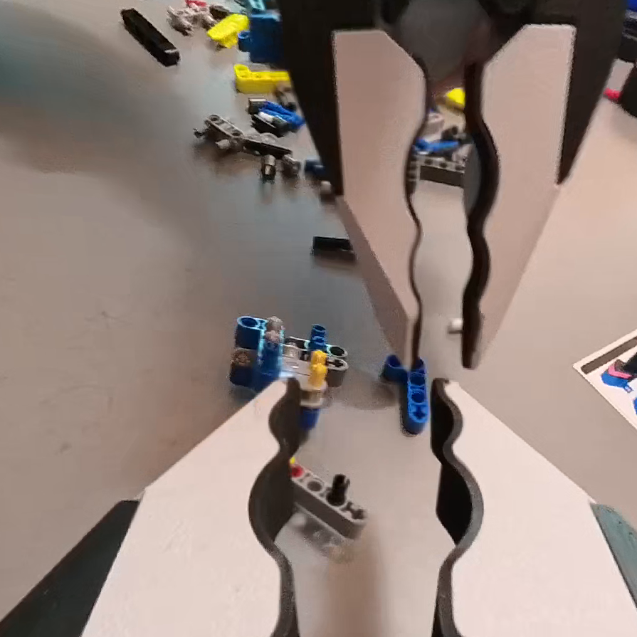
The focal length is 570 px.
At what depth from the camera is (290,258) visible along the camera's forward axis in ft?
0.874

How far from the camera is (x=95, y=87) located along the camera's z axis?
345 millimetres

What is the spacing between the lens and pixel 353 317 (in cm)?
24.5

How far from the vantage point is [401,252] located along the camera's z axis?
0.608ft

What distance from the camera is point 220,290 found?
24.8cm

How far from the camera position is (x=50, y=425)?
0.642ft

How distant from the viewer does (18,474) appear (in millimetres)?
182

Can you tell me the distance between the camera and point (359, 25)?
17.2 centimetres

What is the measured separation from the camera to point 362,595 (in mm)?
161

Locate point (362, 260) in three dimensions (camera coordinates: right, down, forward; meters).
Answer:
(0.015, -0.016, 0.191)
